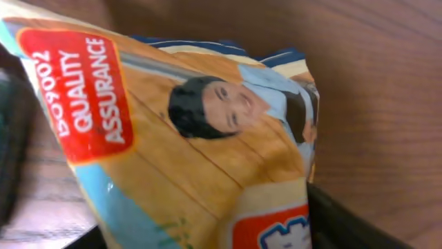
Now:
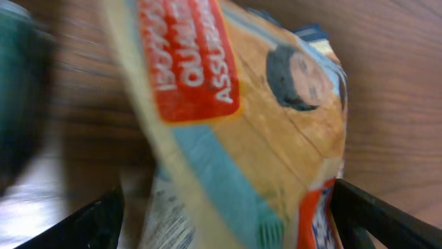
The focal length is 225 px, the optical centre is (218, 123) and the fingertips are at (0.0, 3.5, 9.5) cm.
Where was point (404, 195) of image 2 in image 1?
[402, 217]
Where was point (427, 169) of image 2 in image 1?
[427, 188]
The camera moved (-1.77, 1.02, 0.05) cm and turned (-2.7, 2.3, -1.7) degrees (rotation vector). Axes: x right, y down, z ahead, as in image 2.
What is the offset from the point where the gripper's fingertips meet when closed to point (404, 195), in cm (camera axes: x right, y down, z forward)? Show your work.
In image 1: (402, 217)
Lens distortion: small
With the camera's turn undone = (402, 217) rotated by (2.7, -2.3, 1.7) degrees = (382, 207)
Disparity in x = 382 - 404 = -22 px
Pixels from centre = 382 - 218 = 164 px
Depth = (focal length * move right - pixels from centre * move ahead) / disparity = (225 * (-1.77) - 164 * 0.05) / (-22) = (-398.25 - 8.2) / (-22) = -406.45 / (-22) = 18.5 cm
Right of the camera ~ 15.5 cm
Down from the camera ~ 6.0 cm
Offset = (right, down, depth) - fingertips = (15.5, 6.0, 18.5) - (0.0, 3.5, 9.5) = (15.5, 2.5, 9.0) cm
If I closed now, would that point be between the fingertips? no
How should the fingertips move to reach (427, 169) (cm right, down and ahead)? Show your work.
In image 1: (427, 188)
Lens distortion: small
With the camera's turn undone = (427, 188) rotated by (2.7, -2.3, 1.7) degrees = (407, 180)
Disparity in x = 407 - 427 = -20 px
Pixels from centre = 407 - 218 = 189 px
Depth = (focal length * move right - pixels from centre * move ahead) / disparity = (225 * (-1.77) - 189 * 0.05) / (-20) = (-398.25 - 9.45) / (-20) = -407.7 / (-20) = 20.4 cm
Right of the camera ~ 19.1 cm
Down from the camera ~ 4.2 cm
Offset = (right, down, depth) - fingertips = (19.1, 4.2, 20.4) - (0.0, 3.5, 9.5) = (19.1, 0.7, 10.9) cm
If I closed now, would that point be between the fingertips? no
